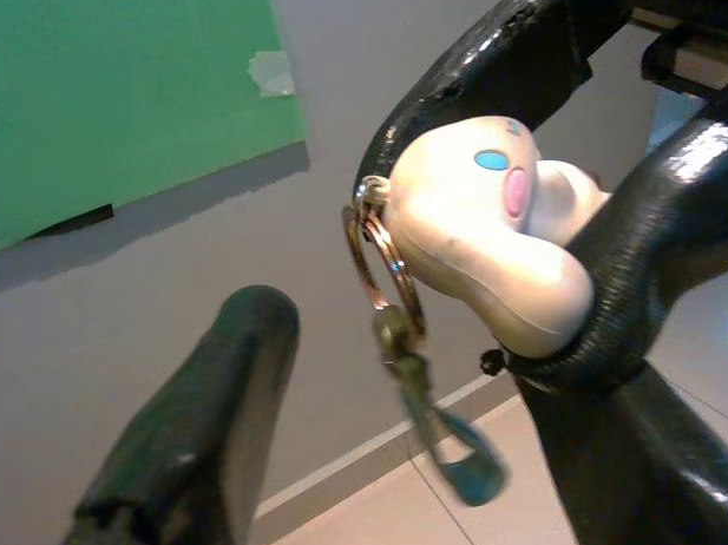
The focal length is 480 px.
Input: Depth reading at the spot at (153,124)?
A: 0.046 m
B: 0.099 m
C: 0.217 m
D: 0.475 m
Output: D
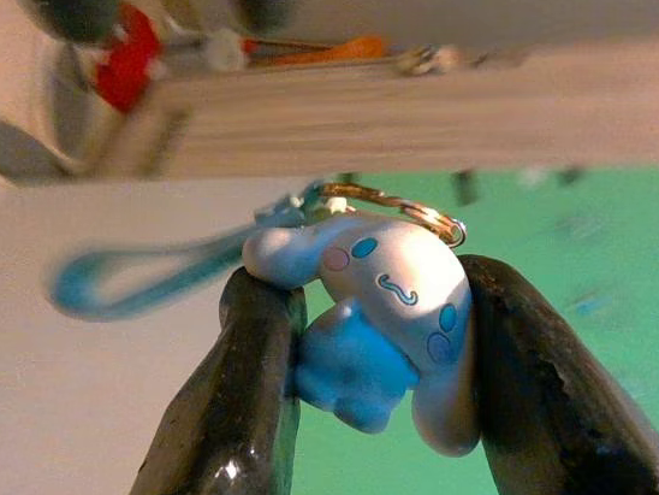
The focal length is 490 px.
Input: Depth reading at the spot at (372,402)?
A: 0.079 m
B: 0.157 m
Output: A
